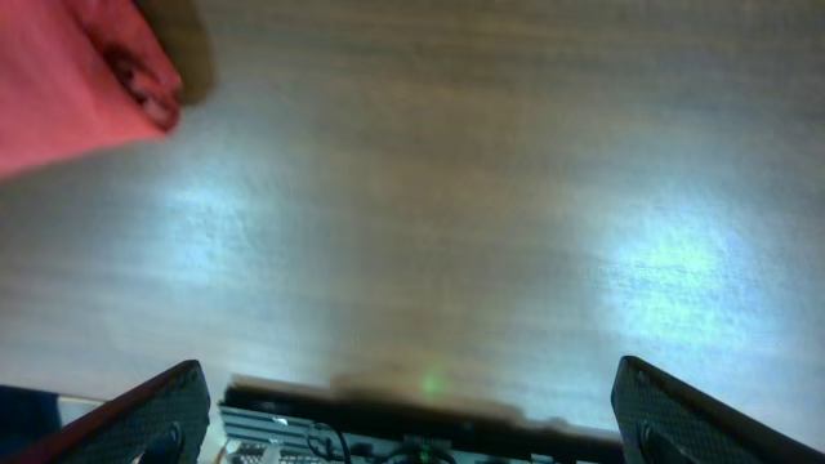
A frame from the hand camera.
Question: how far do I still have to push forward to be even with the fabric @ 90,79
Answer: About 0.141 meters.

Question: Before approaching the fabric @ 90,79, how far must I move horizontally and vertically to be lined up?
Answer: 0.156 meters left and 0.051 meters up should do it.

